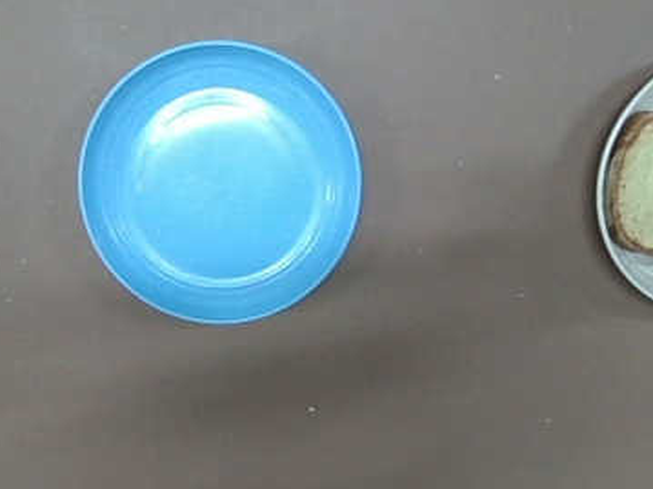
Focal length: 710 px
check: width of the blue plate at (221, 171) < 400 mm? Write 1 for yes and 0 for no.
1
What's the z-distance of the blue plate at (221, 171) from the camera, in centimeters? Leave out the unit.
51.3
